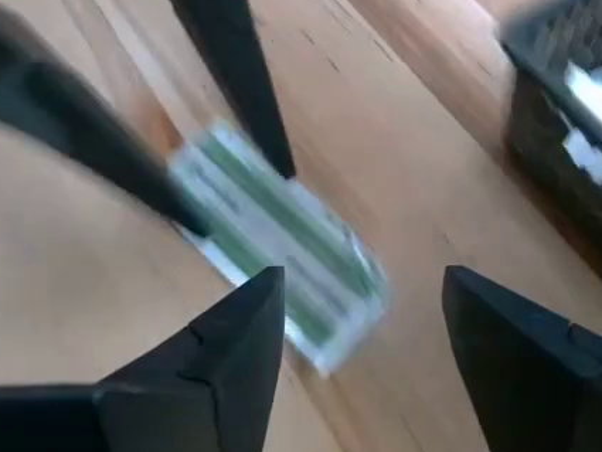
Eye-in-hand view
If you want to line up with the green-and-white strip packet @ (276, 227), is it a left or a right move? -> left
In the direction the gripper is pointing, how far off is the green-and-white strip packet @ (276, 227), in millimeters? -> 48
